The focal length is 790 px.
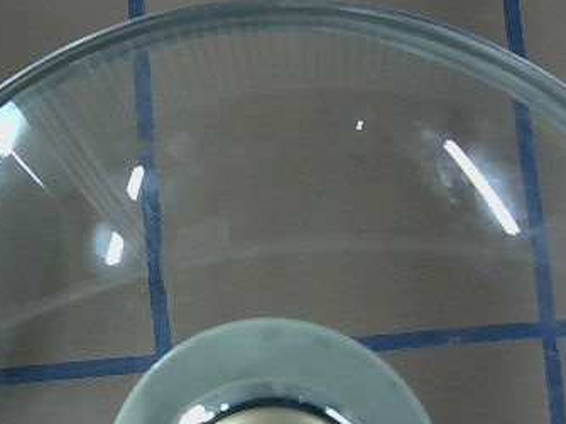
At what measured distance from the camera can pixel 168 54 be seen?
218 millimetres

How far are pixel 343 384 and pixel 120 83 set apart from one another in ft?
0.373

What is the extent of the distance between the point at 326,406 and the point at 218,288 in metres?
0.332

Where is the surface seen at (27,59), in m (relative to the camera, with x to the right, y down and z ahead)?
(-0.155, -0.093, 0.467)

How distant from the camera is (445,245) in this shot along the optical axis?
1.609 ft

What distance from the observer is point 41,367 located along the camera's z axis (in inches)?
17.80

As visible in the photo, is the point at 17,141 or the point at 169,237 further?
the point at 169,237

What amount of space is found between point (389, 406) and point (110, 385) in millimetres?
332

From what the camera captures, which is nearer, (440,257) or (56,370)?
(56,370)

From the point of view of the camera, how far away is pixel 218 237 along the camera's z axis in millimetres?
460

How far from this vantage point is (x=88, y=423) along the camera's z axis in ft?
1.487

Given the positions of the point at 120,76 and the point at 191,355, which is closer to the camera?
the point at 191,355

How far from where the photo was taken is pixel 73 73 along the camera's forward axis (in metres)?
0.213

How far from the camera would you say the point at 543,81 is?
207 mm

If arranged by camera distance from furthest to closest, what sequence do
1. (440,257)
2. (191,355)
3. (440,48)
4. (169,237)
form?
(440,257) > (169,237) > (440,48) > (191,355)

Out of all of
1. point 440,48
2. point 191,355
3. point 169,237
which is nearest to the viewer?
point 191,355

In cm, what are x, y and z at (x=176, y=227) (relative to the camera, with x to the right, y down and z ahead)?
(-6.1, 0.9, 44.7)

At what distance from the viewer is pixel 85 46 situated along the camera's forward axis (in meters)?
0.207

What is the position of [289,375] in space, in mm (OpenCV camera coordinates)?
(1, 33, 159)

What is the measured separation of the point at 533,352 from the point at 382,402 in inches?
14.23

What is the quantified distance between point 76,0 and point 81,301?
184 mm

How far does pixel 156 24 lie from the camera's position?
211 mm

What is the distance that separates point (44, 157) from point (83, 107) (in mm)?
21
